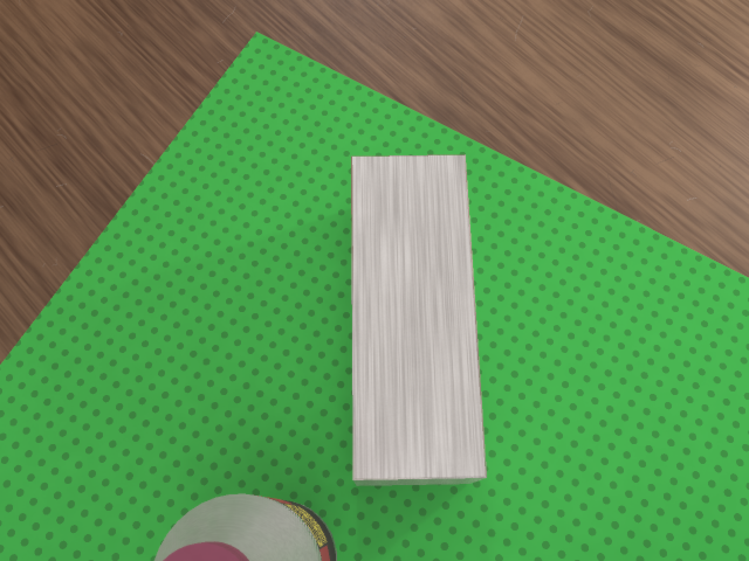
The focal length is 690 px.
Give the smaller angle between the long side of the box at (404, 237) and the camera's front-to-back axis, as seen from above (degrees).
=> About 1 deg
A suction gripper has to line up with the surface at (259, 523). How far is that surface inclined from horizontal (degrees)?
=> About 64 deg
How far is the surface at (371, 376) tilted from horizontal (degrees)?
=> About 0 deg
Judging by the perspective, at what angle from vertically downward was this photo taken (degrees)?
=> About 19 deg
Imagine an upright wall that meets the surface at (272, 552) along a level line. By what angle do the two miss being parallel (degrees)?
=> About 26 deg
